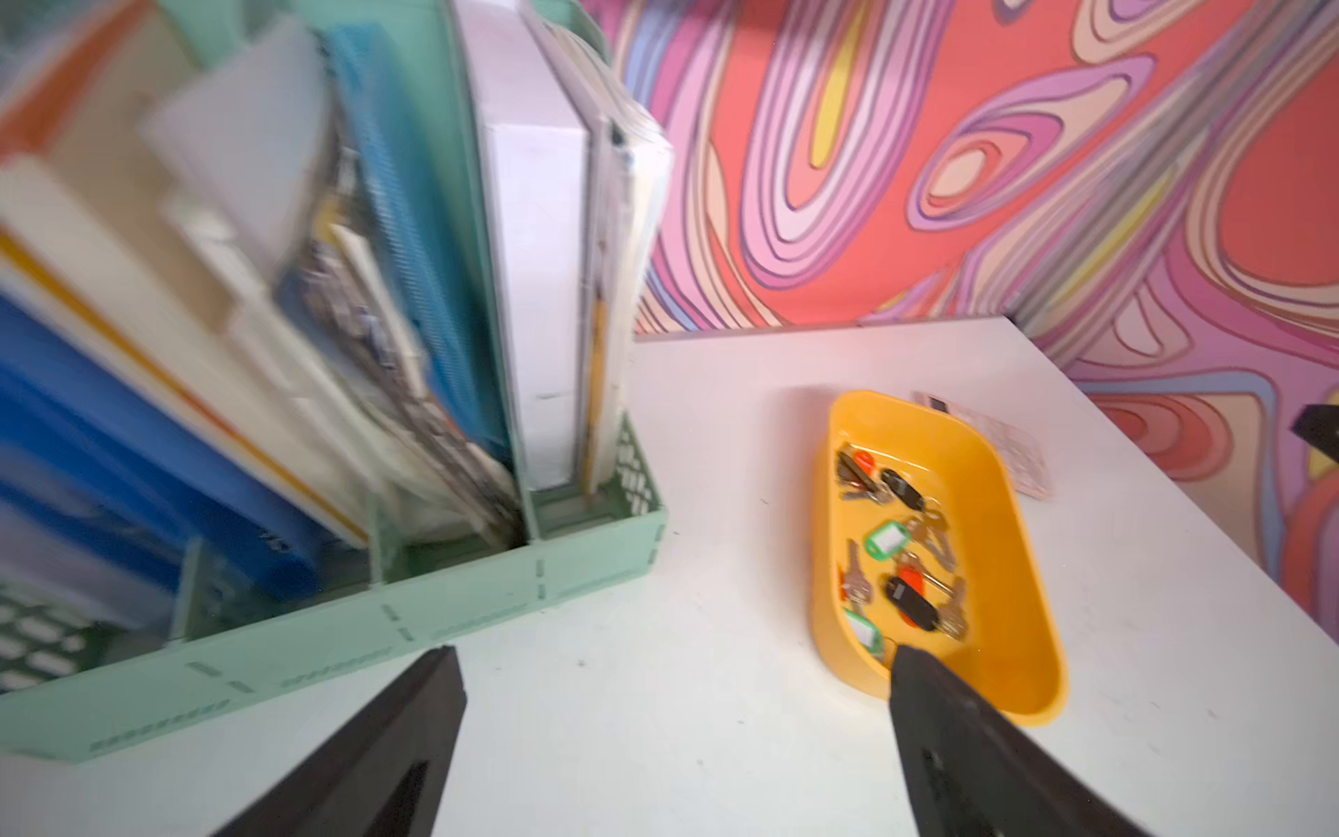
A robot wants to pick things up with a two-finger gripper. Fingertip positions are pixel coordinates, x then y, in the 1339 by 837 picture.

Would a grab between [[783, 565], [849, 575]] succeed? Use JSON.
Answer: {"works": true}

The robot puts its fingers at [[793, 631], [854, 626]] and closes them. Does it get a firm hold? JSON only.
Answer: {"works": true}

